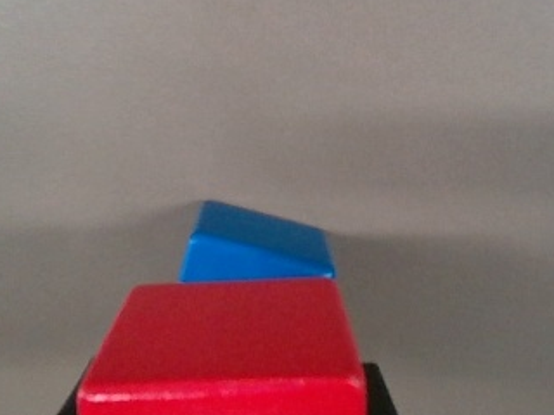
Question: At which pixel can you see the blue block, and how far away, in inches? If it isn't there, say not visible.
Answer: (257, 244), 9.2 in

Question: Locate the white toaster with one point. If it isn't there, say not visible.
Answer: not visible

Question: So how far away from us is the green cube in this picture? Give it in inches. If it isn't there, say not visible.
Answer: not visible

